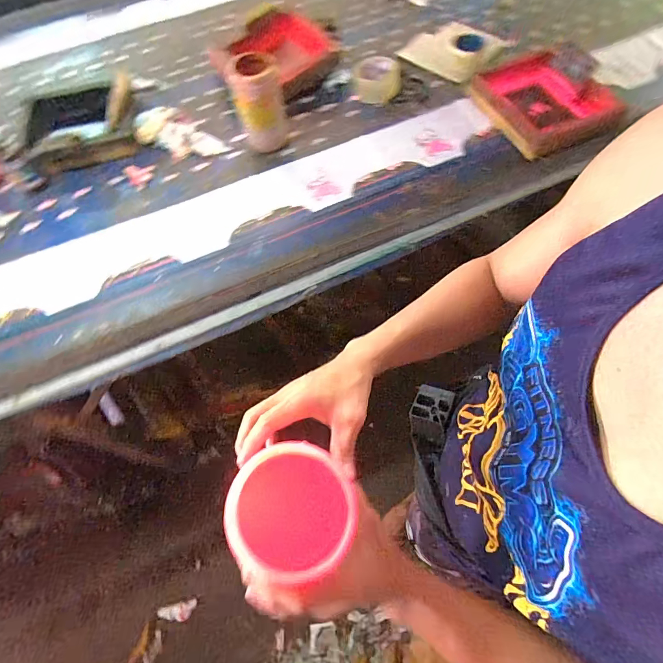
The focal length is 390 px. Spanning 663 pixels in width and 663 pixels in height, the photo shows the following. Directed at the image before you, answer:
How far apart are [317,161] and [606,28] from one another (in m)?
0.894

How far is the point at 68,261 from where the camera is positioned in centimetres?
76.4

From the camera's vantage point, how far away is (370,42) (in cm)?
102.9

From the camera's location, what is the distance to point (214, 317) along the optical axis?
2.327 ft

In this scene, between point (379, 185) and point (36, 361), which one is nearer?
point (36, 361)

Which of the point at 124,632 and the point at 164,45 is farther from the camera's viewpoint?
the point at 124,632

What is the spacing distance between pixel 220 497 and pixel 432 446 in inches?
42.00

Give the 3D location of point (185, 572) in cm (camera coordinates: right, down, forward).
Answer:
(-48.0, 79.0, 126.3)

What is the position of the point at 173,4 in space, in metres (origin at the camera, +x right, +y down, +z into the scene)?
(-0.547, -1.131, 1.333)

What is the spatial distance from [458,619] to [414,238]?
0.612 m

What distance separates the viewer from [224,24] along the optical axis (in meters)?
1.078

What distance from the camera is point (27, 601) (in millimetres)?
1225

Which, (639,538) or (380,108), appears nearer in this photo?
(639,538)

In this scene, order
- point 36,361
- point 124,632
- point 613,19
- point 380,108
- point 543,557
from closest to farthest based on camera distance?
1. point 543,557
2. point 36,361
3. point 380,108
4. point 613,19
5. point 124,632

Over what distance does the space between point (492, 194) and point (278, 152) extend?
471mm

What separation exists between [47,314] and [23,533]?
119.6 cm

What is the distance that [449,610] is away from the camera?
34.7 centimetres

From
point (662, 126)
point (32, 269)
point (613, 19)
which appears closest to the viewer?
point (662, 126)

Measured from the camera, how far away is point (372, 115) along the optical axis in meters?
0.905

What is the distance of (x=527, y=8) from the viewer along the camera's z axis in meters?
1.049

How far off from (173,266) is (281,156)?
350 mm

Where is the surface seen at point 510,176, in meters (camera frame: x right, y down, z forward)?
(0.375, -0.325, 0.805)

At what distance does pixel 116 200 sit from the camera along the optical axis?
0.836 m
